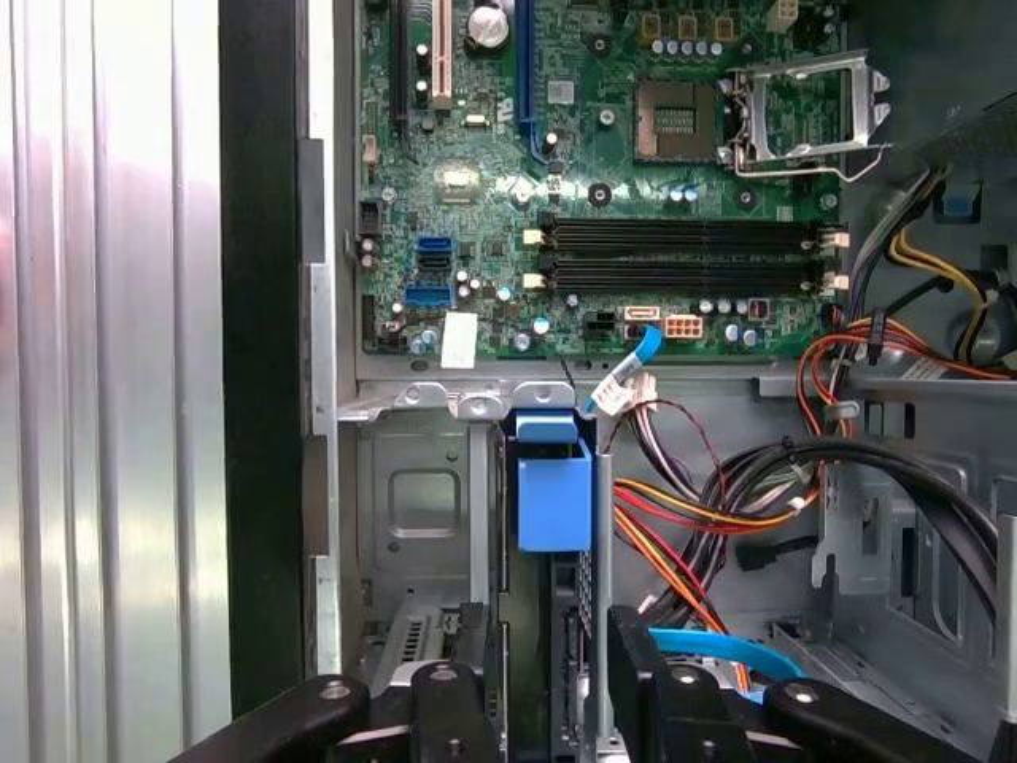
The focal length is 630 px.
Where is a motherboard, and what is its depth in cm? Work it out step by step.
Pixel: (556, 194)
Edge pixels: (359, 178), (838, 178)
Span in the image = 838 - 359 = 479 px
True span ~ 24.2 cm
Distance from the camera = focal length * true span / span in the image = 630 * 24.2 / 479 = 31.8 cm
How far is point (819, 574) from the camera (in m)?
0.283
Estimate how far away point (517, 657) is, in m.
0.183
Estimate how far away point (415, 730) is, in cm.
9.5
